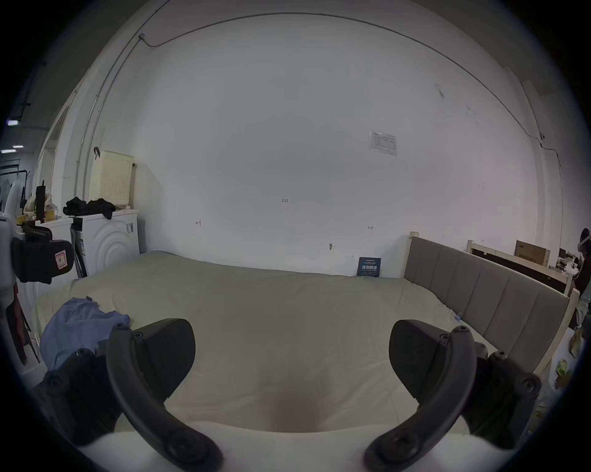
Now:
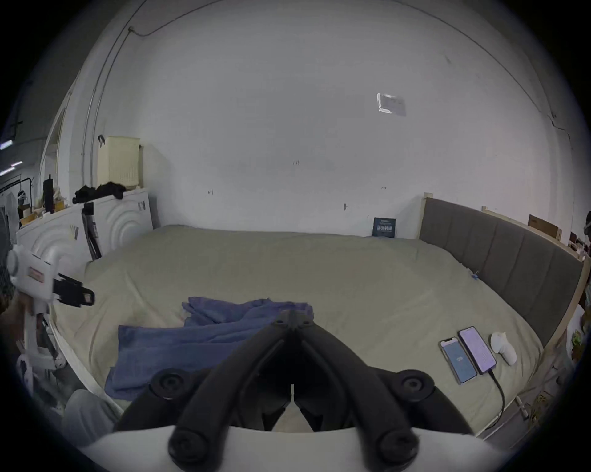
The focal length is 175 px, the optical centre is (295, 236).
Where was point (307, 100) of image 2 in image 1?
[299, 138]
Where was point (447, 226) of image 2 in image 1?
[432, 267]
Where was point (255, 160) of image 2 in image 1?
[244, 196]
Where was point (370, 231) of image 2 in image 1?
[354, 271]
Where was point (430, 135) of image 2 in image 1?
[418, 174]
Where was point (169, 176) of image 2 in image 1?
[159, 201]
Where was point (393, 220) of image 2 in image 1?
[378, 260]
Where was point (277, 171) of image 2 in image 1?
[265, 208]
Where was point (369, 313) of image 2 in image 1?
[347, 362]
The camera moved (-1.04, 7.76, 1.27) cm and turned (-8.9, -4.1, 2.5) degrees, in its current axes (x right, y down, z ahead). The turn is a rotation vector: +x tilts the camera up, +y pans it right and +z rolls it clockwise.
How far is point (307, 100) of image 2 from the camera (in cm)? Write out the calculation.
Same point in image 1: (299, 138)
Lens distortion: too large to triangulate
Depth by eye: about 94.4 cm
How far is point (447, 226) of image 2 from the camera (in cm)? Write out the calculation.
Same point in image 1: (432, 267)
Lens distortion: too large to triangulate
Depth by eye: about 74.8 cm
